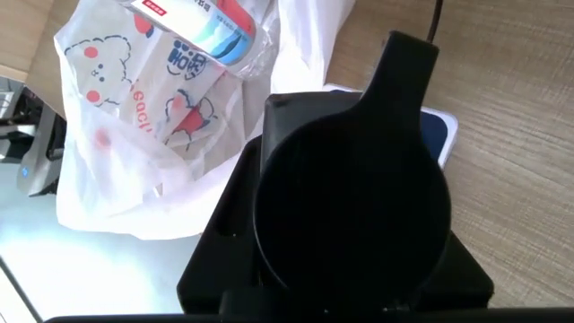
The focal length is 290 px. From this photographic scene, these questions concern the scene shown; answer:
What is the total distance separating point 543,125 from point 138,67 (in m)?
0.377

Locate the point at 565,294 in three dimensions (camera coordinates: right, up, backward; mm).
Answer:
(190, -93, -198)

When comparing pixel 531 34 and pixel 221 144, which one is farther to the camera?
pixel 221 144

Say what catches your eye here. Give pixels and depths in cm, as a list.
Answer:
- bottle [206, 26]: 23.8 cm
- bag [134, 135]: 31.4 cm

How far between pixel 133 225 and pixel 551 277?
331mm

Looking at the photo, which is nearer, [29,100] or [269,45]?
[269,45]

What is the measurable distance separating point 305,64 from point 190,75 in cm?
18.2

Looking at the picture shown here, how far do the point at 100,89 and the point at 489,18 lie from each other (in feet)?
1.176

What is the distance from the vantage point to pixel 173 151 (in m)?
0.351

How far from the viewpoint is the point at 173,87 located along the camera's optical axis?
35.5cm

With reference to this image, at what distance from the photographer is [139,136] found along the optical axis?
31.9 cm

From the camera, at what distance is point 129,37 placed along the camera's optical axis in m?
0.309

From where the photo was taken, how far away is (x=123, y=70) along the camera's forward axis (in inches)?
12.24

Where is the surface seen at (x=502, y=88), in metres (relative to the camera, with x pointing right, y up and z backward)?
(0.170, 0.055, -0.228)

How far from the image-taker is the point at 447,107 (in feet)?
0.797

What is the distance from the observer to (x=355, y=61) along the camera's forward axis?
28.8cm

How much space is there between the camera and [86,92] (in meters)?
0.277

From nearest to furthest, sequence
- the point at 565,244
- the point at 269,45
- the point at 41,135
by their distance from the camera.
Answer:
1. the point at 565,244
2. the point at 269,45
3. the point at 41,135
